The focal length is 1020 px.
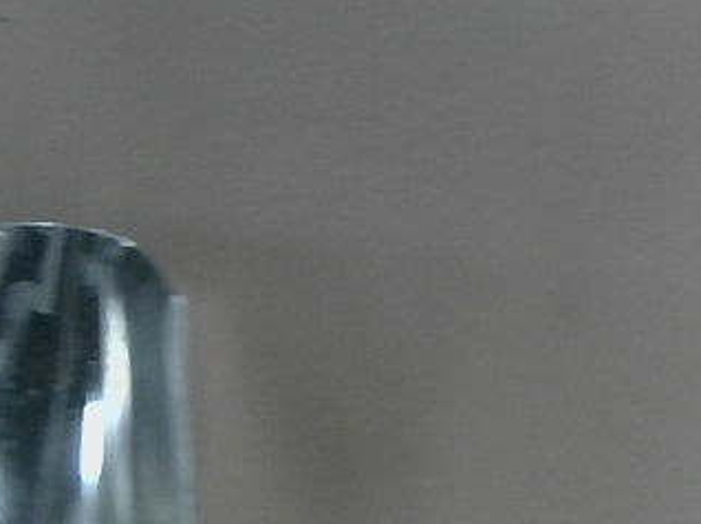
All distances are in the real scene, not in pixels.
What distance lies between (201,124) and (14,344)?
0.070 metres

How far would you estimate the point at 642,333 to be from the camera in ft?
0.859

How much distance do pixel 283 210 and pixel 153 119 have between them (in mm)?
40

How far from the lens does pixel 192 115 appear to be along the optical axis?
259 millimetres

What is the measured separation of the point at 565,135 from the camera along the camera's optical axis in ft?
0.854

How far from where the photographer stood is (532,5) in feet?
0.851

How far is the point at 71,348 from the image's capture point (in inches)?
9.79

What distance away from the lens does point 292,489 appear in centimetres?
26.2

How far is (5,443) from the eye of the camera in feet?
0.800

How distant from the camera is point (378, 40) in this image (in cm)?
25.9

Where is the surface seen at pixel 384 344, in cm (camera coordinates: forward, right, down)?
(26.1, 0.9, 2.1)

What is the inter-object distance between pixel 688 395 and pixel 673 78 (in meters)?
0.082

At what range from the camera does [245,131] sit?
0.259 m

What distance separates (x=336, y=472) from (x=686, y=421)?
3.62 inches

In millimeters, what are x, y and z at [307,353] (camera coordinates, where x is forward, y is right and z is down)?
(261, -11, 23)

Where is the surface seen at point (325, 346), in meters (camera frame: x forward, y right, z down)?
(0.261, -0.006, 0.022)

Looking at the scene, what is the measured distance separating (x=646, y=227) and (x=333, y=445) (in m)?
0.098

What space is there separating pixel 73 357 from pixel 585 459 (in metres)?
0.131
